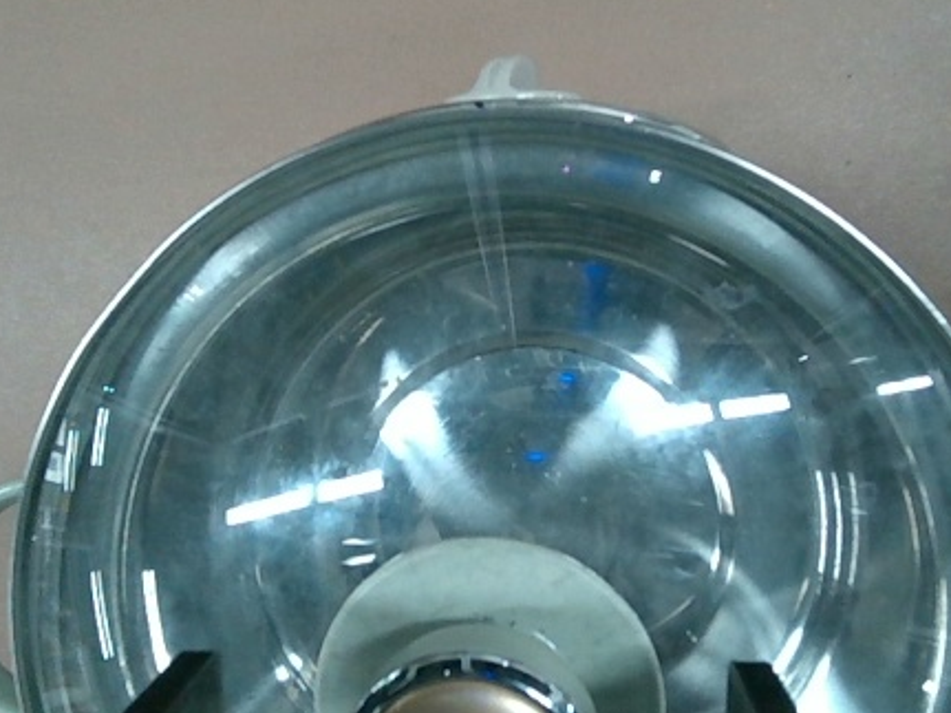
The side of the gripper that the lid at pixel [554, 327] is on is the right.
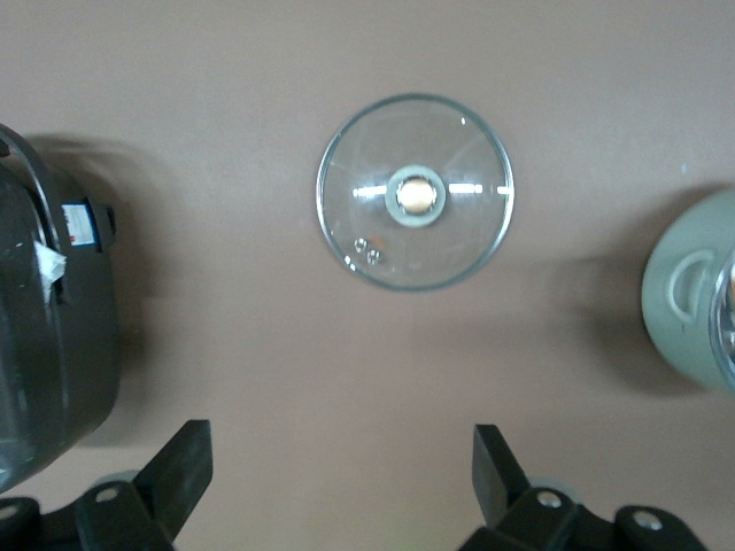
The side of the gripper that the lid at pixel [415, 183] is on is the right.
